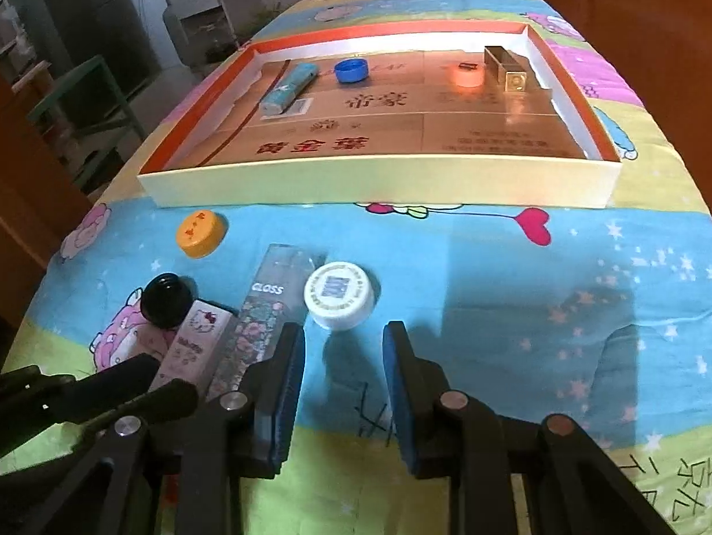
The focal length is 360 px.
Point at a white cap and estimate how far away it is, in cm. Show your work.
Location: (338, 294)
Endpoints: (311, 317), (367, 274)
Span in the image = √((367 - 311)² + (317 - 274)²) = 71 px
Physical span ≈ 3.0 cm
Depth = focal length · physical span / span in the image = 360 · 3.0 / 71 = 15.2 cm
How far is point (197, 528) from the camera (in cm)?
4.0
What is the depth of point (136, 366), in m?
0.137
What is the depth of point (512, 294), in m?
0.146
